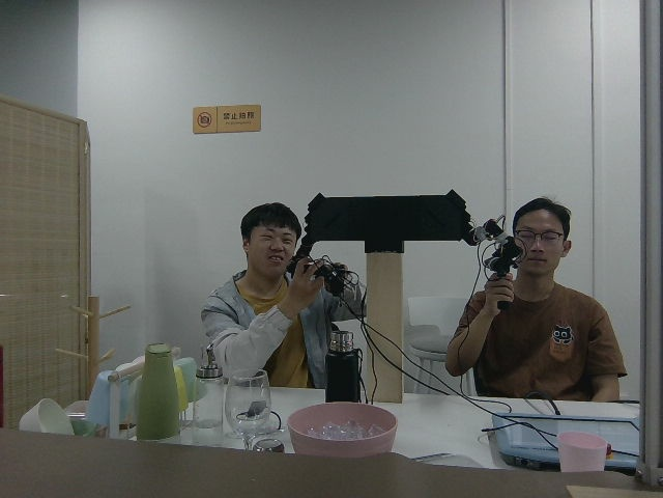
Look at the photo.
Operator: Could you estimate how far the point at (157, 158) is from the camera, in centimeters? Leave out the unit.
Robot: 279.6
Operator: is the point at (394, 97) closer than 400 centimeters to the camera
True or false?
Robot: true
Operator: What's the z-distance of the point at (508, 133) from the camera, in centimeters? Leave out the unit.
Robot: 249.7
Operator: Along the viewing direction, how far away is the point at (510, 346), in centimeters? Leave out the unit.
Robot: 161.9
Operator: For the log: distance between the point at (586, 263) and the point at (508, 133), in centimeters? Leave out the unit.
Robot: 77.1
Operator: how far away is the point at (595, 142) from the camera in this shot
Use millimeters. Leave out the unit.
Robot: 2426
